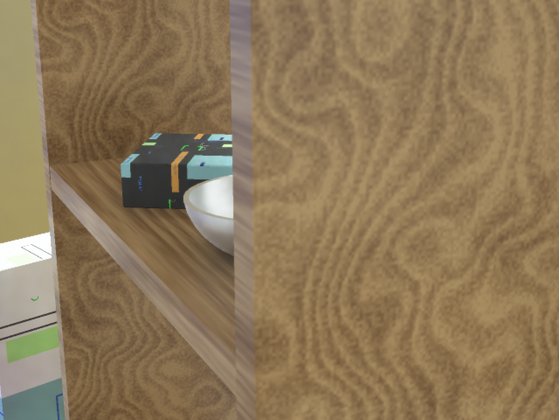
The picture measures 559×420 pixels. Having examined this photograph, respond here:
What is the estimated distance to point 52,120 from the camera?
2.090 feet

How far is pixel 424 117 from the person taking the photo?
33.8 centimetres

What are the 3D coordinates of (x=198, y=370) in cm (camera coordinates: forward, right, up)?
(74.7, -6.8, -13.5)

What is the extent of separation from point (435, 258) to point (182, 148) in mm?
255

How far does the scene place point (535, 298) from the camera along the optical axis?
0.390 meters

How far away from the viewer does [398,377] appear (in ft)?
1.206

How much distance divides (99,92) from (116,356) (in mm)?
212

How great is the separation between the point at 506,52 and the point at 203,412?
0.499 metres

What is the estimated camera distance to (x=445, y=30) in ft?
1.090

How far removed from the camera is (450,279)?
36.6cm

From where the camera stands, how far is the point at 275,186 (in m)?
0.318

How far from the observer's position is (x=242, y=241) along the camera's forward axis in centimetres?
32.9

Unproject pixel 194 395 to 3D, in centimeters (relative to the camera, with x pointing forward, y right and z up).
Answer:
(75.2, -7.2, -15.6)

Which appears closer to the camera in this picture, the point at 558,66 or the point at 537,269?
the point at 558,66

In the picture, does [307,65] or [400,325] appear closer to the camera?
[307,65]

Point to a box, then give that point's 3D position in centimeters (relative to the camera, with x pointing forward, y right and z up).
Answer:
(173,168), at (53.4, -6.4, 2.5)

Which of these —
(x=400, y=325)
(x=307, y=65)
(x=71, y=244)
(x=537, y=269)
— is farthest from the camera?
(x=71, y=244)

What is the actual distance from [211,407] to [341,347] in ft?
1.431
